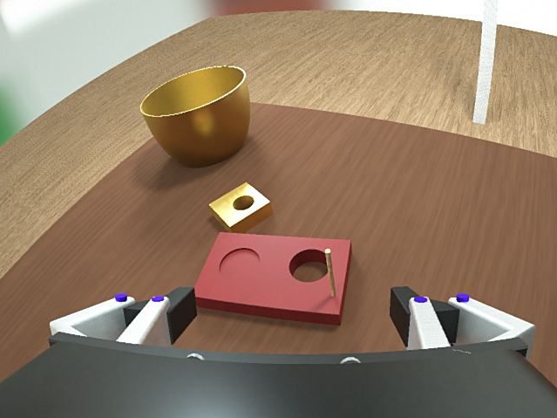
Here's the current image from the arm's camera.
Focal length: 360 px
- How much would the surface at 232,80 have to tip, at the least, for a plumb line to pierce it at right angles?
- approximately 87 deg
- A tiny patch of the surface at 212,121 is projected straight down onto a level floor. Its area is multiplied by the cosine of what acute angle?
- approximately 87 deg
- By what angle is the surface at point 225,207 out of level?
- approximately 0 deg
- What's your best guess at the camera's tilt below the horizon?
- approximately 42 deg
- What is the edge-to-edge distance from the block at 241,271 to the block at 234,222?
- approximately 0.009 meters
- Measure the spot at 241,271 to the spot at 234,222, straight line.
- approximately 0.078 meters
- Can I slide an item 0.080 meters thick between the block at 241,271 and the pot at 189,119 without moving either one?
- yes
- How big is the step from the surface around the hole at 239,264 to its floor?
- approximately 0.003 meters
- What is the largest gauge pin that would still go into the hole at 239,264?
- approximately 0.048 meters
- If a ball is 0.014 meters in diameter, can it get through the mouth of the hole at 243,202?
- yes
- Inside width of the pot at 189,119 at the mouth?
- approximately 0.183 meters
